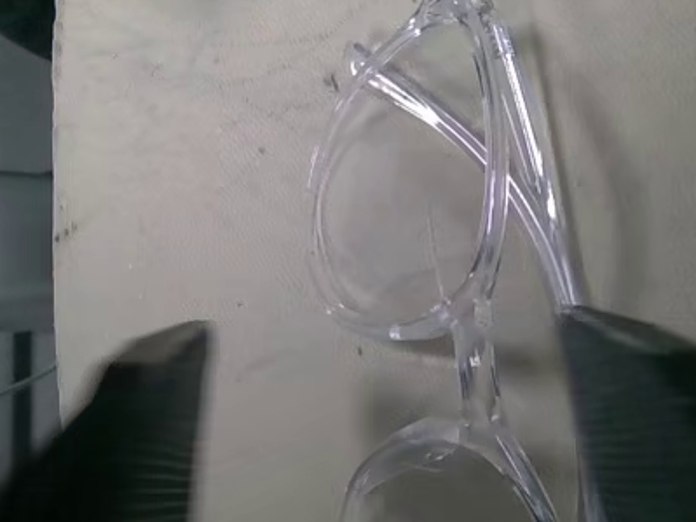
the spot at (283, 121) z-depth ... 14cm
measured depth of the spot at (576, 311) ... 9cm
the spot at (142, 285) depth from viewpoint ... 14cm
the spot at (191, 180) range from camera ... 15cm
